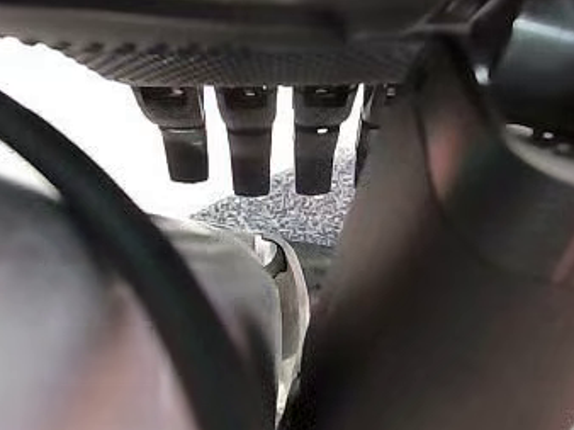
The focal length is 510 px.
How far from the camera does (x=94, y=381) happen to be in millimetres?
72

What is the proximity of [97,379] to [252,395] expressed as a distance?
2.4 cm

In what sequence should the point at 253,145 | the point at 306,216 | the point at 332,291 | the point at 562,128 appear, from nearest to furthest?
the point at 562,128
the point at 332,291
the point at 253,145
the point at 306,216

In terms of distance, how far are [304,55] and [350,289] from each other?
33 mm

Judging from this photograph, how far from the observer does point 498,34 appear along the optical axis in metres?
0.057

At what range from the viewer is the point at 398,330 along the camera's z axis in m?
0.067

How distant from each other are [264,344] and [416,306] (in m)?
0.045

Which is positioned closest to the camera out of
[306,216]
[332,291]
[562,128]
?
[562,128]

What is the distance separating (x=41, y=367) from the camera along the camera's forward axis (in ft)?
0.229

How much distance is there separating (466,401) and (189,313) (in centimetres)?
4.0

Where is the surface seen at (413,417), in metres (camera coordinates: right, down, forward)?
(0.017, 0.028, 0.071)

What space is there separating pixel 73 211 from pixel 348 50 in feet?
0.146

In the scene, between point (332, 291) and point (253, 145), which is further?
point (253, 145)

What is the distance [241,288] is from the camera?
0.100m

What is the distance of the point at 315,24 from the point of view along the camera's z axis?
6.1 centimetres

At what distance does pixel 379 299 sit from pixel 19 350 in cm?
4.8

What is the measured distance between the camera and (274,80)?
85mm

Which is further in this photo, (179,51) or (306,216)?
(306,216)

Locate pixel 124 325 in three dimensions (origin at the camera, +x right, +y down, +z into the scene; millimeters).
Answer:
(-23, 16, 76)

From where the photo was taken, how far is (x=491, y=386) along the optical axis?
6.5 centimetres

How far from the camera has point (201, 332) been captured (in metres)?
0.079

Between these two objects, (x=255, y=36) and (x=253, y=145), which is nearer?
(x=255, y=36)

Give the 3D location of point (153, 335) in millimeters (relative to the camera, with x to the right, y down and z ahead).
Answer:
(-19, 18, 77)
